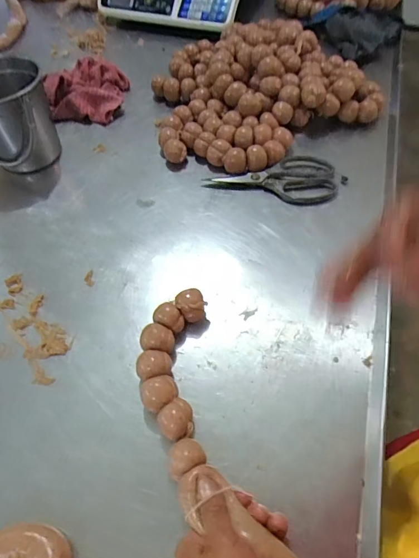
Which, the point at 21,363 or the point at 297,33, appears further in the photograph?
the point at 297,33

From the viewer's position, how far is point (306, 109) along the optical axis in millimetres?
653

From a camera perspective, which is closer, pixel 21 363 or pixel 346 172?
pixel 21 363

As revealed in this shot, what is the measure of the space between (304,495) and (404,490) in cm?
10.7

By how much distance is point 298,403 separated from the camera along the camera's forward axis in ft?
1.397

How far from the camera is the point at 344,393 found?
0.429m

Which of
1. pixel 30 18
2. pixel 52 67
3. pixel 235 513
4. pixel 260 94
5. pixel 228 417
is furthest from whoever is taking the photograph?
pixel 30 18

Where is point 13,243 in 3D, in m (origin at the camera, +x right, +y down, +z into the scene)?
(-0.283, -0.052, 0.562)

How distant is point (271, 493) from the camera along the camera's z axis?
379 mm

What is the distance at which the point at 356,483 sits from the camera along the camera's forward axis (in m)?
0.382

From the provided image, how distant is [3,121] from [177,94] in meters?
0.298

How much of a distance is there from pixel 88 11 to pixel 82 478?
3.139 ft

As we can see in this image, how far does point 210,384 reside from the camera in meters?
0.439

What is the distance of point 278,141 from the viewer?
2.021 ft

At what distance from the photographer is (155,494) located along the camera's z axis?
1.251ft

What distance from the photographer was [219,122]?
0.633 meters

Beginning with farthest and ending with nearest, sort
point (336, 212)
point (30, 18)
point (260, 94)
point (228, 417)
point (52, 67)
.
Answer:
point (30, 18) → point (52, 67) → point (260, 94) → point (336, 212) → point (228, 417)

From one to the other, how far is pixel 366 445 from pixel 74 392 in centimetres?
32.0

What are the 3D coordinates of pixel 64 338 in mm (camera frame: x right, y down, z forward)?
(-176, 72, 474)

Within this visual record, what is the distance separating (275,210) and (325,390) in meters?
0.272

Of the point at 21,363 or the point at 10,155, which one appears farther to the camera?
the point at 10,155

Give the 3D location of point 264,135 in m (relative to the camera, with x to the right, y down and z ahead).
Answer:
(0.088, -0.229, 0.617)

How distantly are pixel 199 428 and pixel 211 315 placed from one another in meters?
0.135
